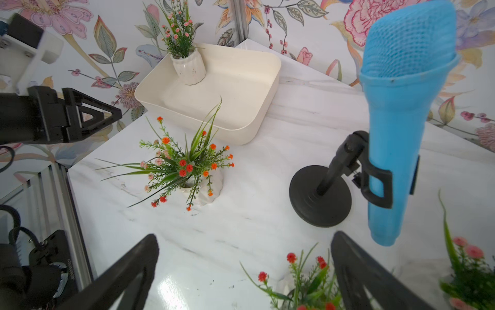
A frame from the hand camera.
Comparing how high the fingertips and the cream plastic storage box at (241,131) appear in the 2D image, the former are lower.
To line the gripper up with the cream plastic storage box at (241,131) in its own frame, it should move 0.3cm to the left and 4.3cm down.
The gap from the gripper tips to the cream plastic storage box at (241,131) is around 28.1cm.
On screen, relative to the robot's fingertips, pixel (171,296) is lower.
